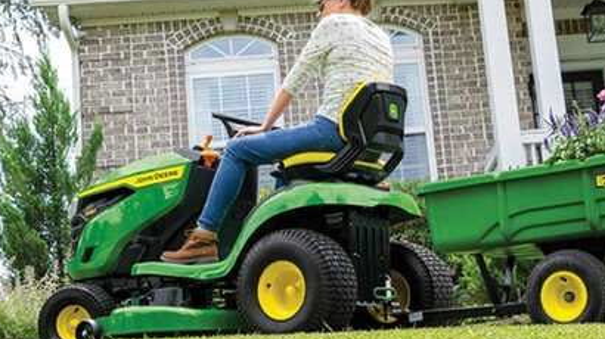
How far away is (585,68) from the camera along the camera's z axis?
1298 centimetres

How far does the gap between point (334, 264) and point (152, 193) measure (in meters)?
1.26

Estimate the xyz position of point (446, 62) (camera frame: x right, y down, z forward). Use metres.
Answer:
(1.69, -1.26, 11.99)

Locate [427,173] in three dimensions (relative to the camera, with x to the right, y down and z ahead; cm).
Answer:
(145, 4, 1189)

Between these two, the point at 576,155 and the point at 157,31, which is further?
the point at 157,31

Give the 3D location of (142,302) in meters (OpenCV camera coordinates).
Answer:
(-0.83, 0.69, 5.44)

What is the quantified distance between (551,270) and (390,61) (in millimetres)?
1289

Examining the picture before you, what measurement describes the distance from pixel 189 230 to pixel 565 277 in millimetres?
1923

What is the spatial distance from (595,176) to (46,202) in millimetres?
5936

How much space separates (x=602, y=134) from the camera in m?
5.43

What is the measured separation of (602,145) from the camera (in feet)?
17.7

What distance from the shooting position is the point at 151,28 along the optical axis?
12.2 metres

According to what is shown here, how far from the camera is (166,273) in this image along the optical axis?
5.16m

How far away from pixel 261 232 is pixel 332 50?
3.06 ft

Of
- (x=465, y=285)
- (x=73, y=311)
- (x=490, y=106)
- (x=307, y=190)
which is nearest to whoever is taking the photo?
(x=307, y=190)

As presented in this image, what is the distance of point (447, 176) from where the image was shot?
11710 millimetres

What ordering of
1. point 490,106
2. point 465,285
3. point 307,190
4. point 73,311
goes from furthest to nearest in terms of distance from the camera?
1. point 490,106
2. point 465,285
3. point 73,311
4. point 307,190

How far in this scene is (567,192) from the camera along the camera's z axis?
494 cm

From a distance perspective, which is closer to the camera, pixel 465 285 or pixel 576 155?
pixel 576 155

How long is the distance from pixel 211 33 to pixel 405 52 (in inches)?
90.2

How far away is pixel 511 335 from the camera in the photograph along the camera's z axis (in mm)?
3604

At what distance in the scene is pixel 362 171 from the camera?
4.98 metres

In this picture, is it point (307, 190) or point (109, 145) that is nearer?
point (307, 190)
